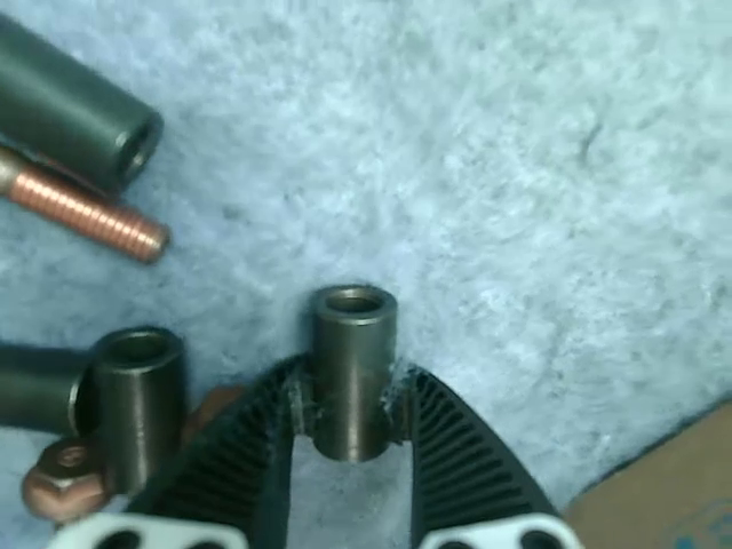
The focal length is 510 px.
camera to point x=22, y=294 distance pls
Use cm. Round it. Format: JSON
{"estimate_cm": 11}

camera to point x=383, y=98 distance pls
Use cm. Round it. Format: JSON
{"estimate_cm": 10}

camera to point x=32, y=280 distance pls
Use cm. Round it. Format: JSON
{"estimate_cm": 11}

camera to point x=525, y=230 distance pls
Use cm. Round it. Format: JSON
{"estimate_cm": 11}

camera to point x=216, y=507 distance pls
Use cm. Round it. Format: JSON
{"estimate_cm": 8}

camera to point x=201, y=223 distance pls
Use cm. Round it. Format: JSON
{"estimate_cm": 11}

